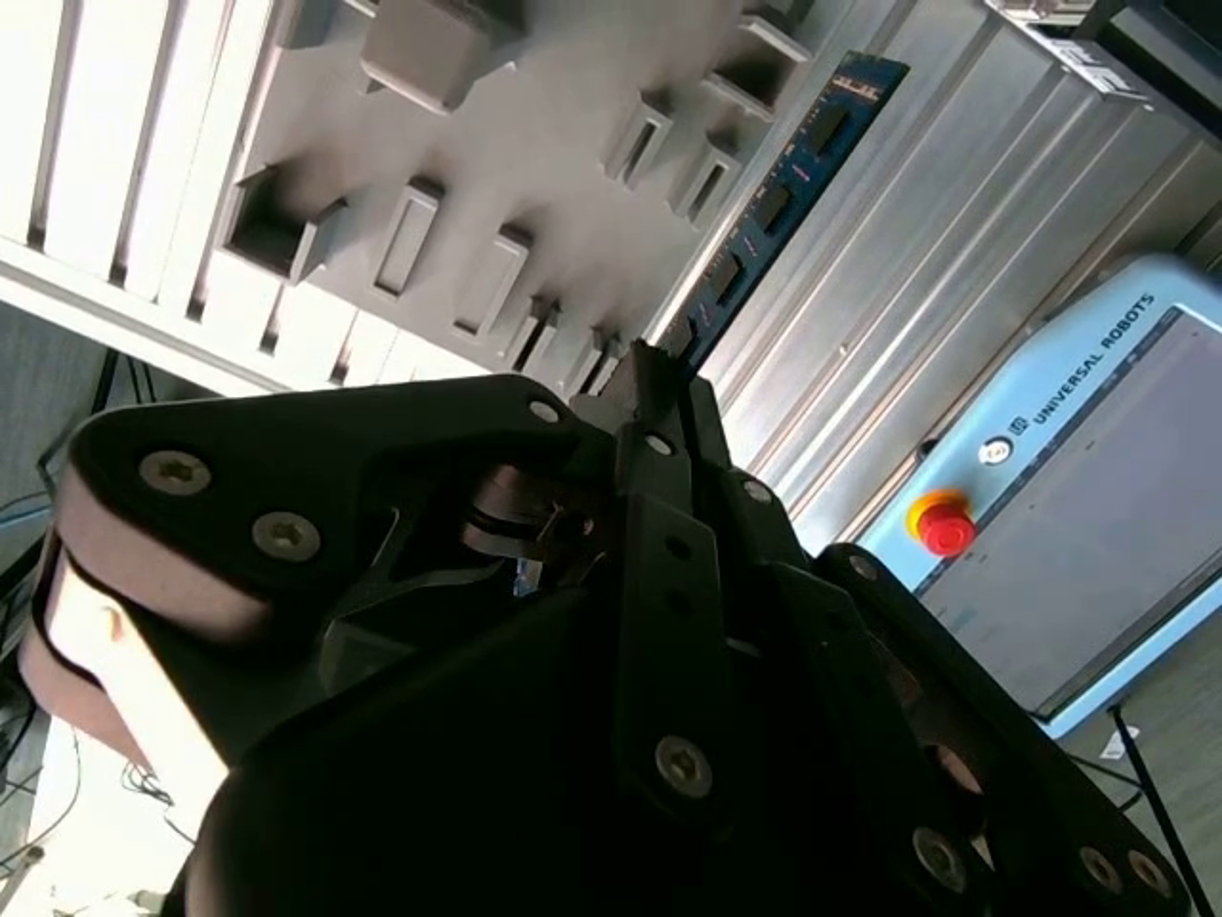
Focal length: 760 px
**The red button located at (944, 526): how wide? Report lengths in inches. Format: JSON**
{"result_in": 1.1}

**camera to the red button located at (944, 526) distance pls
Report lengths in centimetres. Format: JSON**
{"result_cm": 41.2}

